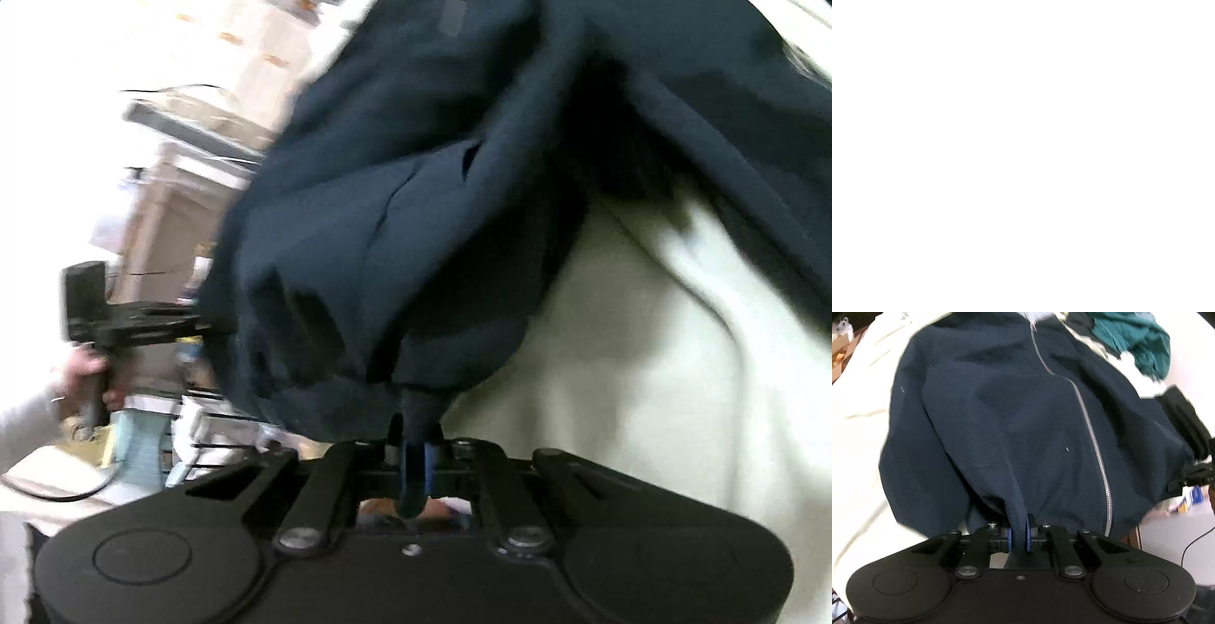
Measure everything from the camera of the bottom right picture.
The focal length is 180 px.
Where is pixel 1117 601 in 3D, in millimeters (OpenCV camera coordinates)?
(31, 39, 42)

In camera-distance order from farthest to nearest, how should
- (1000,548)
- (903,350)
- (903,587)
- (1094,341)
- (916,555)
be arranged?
1. (1094,341)
2. (903,350)
3. (1000,548)
4. (916,555)
5. (903,587)

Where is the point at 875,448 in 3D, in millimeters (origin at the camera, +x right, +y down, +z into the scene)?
(-229, -48, 207)

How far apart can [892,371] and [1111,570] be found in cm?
44.5

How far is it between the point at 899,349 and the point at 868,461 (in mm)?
291

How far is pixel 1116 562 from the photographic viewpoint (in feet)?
0.201

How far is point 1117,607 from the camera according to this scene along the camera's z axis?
0.130ft

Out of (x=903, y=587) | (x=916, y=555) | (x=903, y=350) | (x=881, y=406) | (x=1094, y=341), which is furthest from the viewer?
(x=1094, y=341)

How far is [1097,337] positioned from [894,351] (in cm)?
71.7

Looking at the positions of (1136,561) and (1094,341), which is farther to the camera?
(1094,341)

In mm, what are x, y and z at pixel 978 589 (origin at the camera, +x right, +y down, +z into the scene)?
(-15, 38, 53)

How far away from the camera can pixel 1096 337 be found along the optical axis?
0.510m

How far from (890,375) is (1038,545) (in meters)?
0.404

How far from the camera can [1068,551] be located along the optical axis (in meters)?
0.073

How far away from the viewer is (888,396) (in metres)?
0.232

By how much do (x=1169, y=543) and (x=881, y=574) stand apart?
40.93 inches

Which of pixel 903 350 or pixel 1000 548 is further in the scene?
pixel 903 350

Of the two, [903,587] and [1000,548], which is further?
[1000,548]

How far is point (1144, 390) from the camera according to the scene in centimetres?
54.0

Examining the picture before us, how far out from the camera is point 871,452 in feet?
0.671

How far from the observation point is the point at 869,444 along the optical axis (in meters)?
0.207

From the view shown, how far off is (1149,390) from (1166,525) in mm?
671

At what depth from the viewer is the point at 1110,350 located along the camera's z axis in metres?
0.529
